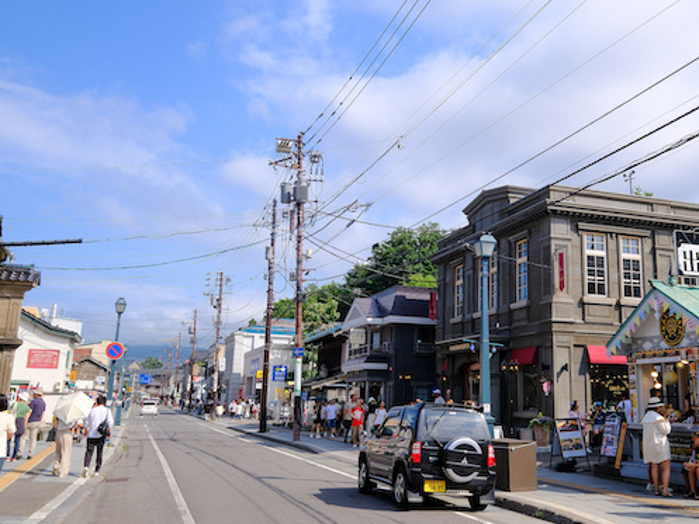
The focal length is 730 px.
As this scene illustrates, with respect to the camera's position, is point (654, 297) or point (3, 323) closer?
point (654, 297)

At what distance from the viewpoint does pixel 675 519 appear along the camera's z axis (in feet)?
37.1

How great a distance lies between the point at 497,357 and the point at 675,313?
1571 cm

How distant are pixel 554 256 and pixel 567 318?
2.37 metres

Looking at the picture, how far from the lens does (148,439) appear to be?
114 feet

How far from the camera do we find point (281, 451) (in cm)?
2709

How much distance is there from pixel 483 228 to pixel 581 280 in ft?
21.6

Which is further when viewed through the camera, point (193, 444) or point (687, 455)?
point (193, 444)

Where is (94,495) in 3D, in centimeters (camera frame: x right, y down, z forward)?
(-489, 452, 1493)

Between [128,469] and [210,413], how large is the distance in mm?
49334

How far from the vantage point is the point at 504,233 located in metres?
30.7

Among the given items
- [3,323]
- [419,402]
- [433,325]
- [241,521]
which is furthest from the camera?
[433,325]

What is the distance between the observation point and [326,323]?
68.5 meters

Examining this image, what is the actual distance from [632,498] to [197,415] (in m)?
71.4

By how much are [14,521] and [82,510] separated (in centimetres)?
221

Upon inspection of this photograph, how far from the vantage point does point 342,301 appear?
6964cm

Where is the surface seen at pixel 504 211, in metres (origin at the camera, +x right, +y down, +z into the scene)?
(6.65, -2.17, 30.56)

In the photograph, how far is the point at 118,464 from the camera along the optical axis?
21726 millimetres

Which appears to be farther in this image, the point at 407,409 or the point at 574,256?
the point at 574,256

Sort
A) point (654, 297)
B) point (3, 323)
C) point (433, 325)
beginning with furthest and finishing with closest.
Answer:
point (433, 325), point (3, 323), point (654, 297)

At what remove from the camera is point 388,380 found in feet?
129

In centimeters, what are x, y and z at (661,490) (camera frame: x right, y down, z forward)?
(617, 454, 1400)

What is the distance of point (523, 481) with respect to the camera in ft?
47.7
